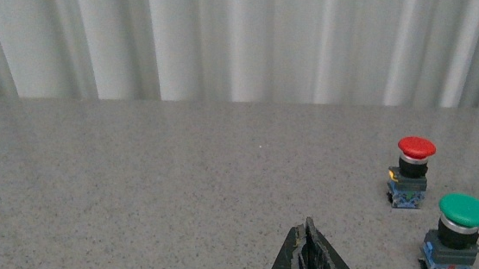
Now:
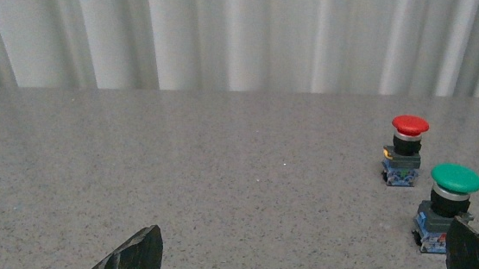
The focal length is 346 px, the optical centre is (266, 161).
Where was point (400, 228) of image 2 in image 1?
[407, 256]
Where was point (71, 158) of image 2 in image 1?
[72, 176]
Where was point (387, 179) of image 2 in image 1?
[393, 201]
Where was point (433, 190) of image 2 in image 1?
[441, 222]
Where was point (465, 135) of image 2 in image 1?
[471, 151]
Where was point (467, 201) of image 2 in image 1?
[476, 234]
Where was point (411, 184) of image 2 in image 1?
[417, 206]
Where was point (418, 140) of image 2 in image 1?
[424, 163]
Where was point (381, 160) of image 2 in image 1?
[386, 180]
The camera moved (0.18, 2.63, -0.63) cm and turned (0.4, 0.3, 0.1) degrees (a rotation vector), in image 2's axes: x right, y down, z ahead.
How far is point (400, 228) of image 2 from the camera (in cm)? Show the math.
In image 1: (407, 256)
Lens distortion: small
With the camera's turn undone = (407, 256) rotated by (-0.4, -0.3, -0.1) degrees = (405, 258)
Disparity in y = 258 − 228 = 30 px
Pixels from centre = 258 − 161 = 97 px
Depth = (focal length × move down − pixels from centre × move ahead) / disparity = (346 × 2.63 − 97 × (-0.63)) / 30 = (909.98 − (-61.11)) / 30 = 971.09 / 30 = 32.4 cm
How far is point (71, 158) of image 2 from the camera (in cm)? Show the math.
In image 1: (72, 176)
Lens distortion: small
With the camera's turn undone = (72, 176) rotated by (-0.4, -0.3, -0.1) degrees = (70, 179)
Disparity in y = 179 − 158 = 21 px
Pixels from centre = 179 − 161 = 18 px
Depth = (focal length × move down − pixels from centre × move ahead) / disparity = (346 × 2.63 − 18 × (-0.63)) / 21 = (909.98 − (-11.34)) / 21 = 921.32 / 21 = 43.9 cm
